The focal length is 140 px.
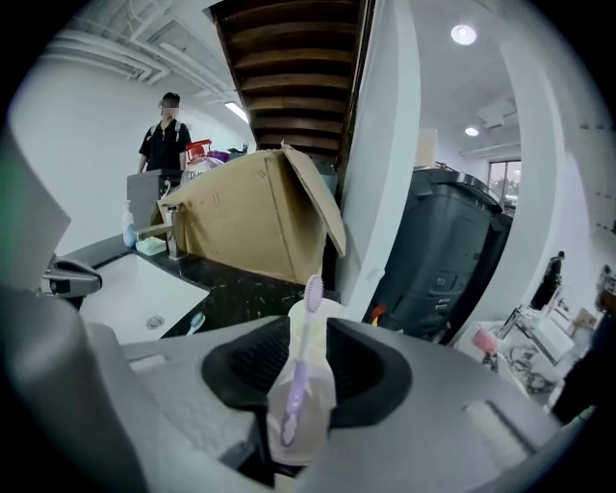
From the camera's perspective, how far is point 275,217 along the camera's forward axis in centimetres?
29.1

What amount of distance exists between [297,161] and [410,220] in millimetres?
605

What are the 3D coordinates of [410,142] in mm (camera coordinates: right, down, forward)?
(353, -366, 382)

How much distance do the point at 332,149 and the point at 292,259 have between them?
201.8cm

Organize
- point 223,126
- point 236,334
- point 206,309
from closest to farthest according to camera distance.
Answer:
point 236,334
point 206,309
point 223,126

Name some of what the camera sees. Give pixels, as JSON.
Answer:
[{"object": "black bin", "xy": [452, 271]}, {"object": "cup", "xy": [302, 408]}, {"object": "pale purple toothbrush", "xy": [306, 337]}]

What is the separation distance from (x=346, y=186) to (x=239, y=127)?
2821 mm

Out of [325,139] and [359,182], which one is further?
[325,139]

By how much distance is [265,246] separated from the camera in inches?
13.21

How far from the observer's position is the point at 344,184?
6.753 ft

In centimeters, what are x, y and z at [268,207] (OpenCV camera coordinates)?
(-8.4, -7.9, 28.3)

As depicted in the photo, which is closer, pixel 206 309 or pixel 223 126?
pixel 206 309

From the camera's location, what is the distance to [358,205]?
856mm

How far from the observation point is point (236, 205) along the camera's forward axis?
0.296 metres

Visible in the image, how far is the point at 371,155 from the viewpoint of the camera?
706mm

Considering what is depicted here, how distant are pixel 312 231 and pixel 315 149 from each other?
1.970 metres

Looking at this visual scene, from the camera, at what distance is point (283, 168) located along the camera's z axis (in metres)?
0.255

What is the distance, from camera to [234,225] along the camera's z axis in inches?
12.77
